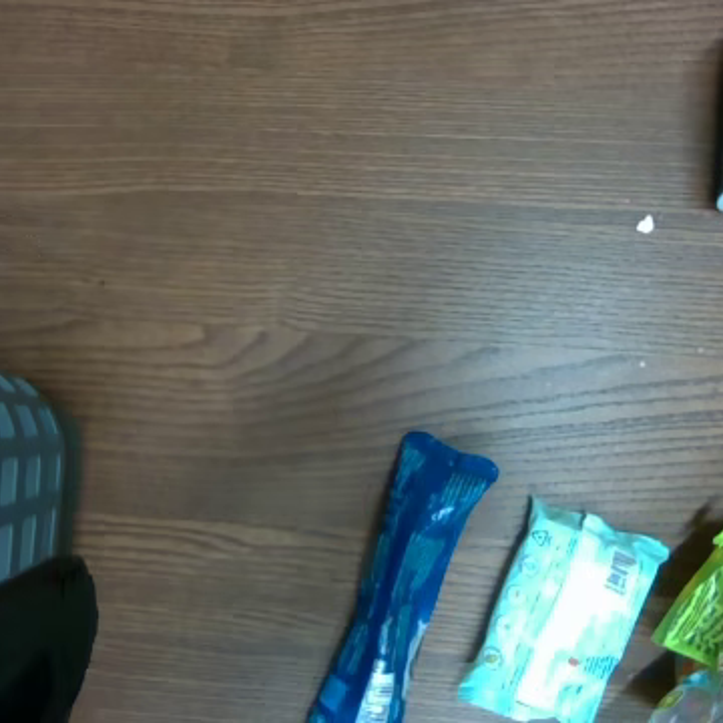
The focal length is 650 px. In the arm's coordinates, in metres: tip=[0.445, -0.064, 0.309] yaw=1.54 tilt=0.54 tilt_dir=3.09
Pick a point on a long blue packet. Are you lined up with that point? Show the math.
Long blue packet: pixel (446, 478)
Spot straight below the gripper: (419, 463)
Error right in the picture ≈ 0.016 m
Error up in the picture ≈ -0.008 m
Picture right, in the arm's axes = (cos(yaw), sin(yaw)) = (cos(1.54), sin(1.54)) = (0.031, 1.000)
Picture up, in the arm's axes = (-sin(yaw), cos(yaw)) = (-1.000, 0.031)
Move = error right * picture right + error up * picture up = 0.016 * (0.031, 1.000) + (-0.008) * (-1.000, 0.031) = (0.008, 0.016) m
New position = tip + move = (0.445, -0.064) + (0.008, 0.016) = (0.453, -0.048) m
Length of the move = sqrt(0.008^2 + 0.016^2) = 0.018 m
Lined up (within 0.02 m)? 0.018 < 0.02, so yes
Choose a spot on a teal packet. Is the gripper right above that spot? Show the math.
Teal packet: pixel (583, 569)
Spot straight below the gripper: (419, 463)
Error right in the picture ≈ 0.095 m
Error up in the picture ≈ -0.058 m
Picture right, in the arm's axes = (cos(yaw), sin(yaw)) = (cos(1.54), sin(1.54)) = (0.031, 1.000)
Picture up, in the arm's axes = (-sin(yaw), cos(yaw)) = (-1.000, 0.031)
Move = error right * picture right + error up * picture up = 0.095 * (0.031, 1.000) + (-0.058) * (-1.000, 0.031) = (0.061, 0.093) m
New position = tip + move = (0.445, -0.064) + (0.061, 0.093) = (0.506, 0.029) m
Length of the move = sqrt(0.061^2 + 0.093^2) = 0.111 m
Lined up (within 0.02 m)? 0.111 >= 0.02, so no
